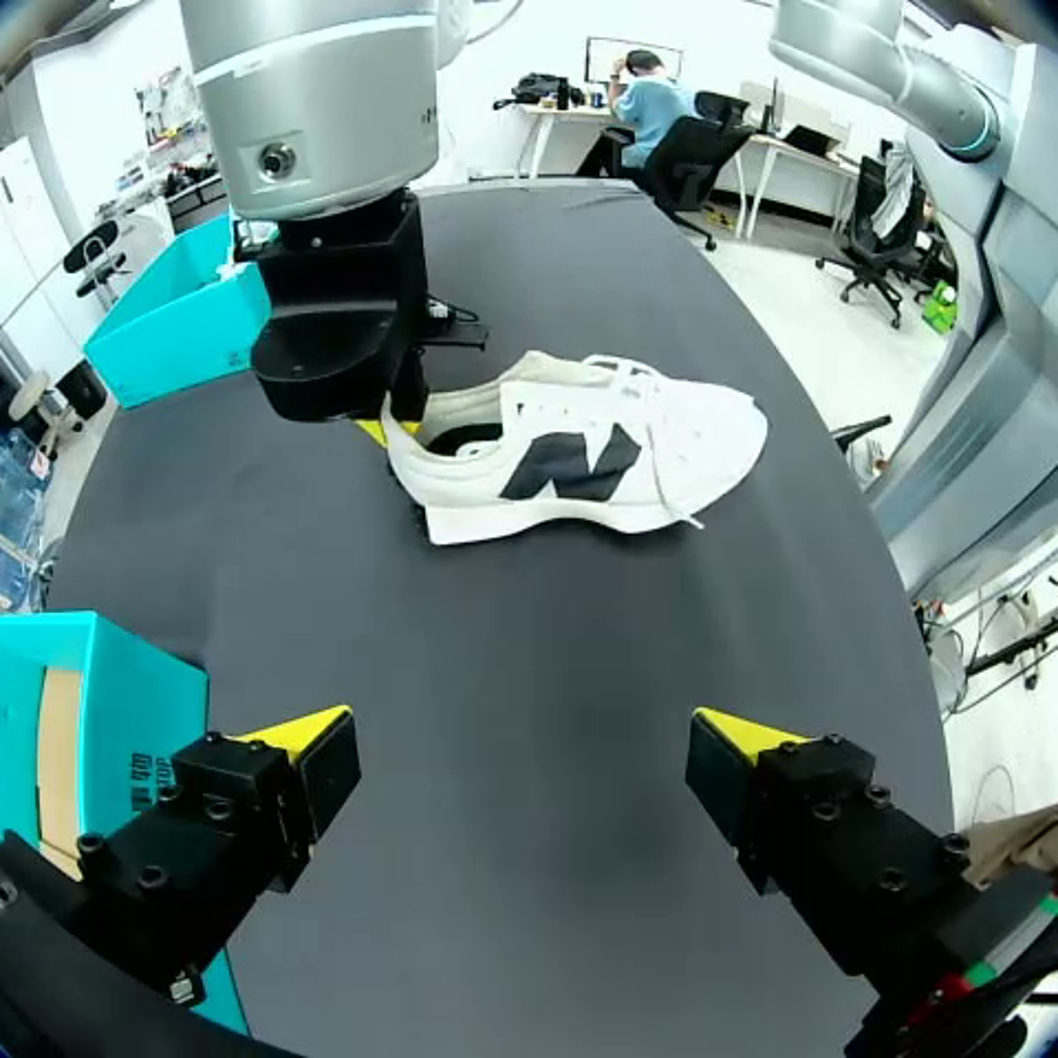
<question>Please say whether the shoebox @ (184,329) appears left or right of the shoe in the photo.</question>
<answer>left</answer>
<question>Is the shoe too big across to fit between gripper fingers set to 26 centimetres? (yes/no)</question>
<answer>No.</answer>
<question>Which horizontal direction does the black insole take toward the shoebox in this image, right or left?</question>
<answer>left</answer>
